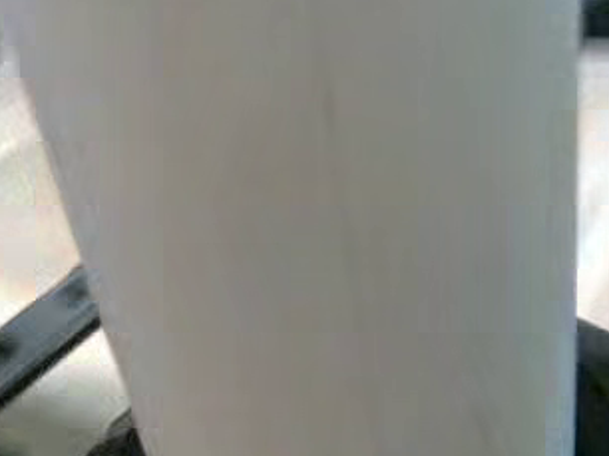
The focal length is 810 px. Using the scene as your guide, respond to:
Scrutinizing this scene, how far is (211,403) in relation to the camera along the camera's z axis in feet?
0.186

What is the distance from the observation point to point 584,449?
62 millimetres

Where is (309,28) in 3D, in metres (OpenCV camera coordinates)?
(0.000, -0.013, 0.055)

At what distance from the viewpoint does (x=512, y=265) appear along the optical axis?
0.182 ft

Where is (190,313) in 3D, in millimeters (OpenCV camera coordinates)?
(-8, 6, 55)

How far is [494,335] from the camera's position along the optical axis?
5.5 centimetres

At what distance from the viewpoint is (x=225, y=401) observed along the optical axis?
0.056 meters

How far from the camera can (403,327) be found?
0.052 m

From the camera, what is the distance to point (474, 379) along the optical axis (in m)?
0.054

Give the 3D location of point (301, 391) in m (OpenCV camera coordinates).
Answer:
(0.000, 0.011, 0.053)

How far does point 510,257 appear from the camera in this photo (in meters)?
0.055

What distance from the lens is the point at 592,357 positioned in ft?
0.230
